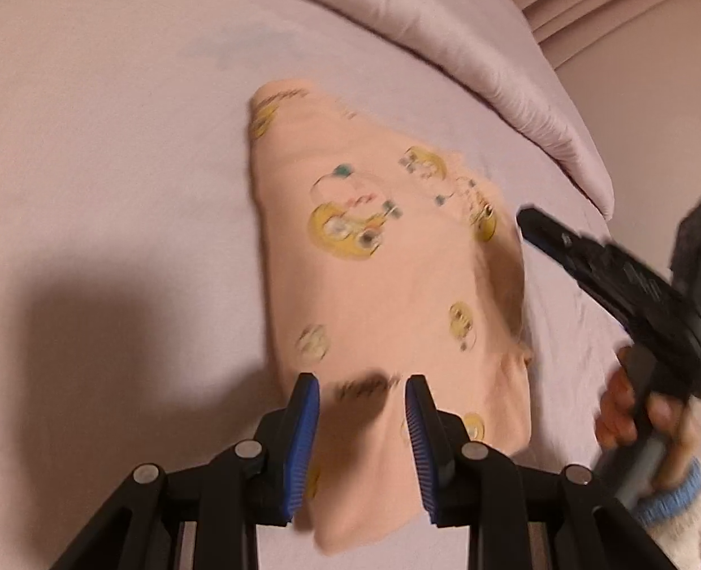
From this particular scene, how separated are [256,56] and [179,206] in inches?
5.12

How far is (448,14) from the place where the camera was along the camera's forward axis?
29.3cm

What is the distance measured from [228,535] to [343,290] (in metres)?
0.101

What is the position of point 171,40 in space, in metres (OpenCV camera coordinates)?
(-0.110, -0.149, 0.152)

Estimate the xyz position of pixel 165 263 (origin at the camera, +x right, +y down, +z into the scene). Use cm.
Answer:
(-7.3, -0.9, 12.4)

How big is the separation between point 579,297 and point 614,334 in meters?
0.160

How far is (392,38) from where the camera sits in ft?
1.013

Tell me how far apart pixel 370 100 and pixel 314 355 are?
0.662 feet

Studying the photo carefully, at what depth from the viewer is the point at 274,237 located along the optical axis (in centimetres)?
14.6

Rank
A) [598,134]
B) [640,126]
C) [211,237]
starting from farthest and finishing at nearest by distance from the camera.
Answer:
1. [598,134]
2. [640,126]
3. [211,237]

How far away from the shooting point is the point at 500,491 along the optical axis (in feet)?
0.189

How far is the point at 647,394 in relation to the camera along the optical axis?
141mm

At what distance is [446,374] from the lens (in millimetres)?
161

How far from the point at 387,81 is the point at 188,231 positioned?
23.1cm

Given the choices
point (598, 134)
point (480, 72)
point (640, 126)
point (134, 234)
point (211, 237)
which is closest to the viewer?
point (134, 234)

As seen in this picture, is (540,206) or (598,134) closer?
(540,206)

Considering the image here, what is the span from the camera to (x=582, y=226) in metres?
0.508

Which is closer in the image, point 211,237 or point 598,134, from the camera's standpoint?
point 211,237

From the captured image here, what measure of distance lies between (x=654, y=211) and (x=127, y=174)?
1367 mm

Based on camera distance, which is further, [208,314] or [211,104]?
[211,104]

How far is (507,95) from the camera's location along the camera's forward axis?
0.390m

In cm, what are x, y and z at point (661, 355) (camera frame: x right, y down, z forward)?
(17.7, 3.8, 13.6)

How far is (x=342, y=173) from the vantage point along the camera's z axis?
16.0 cm
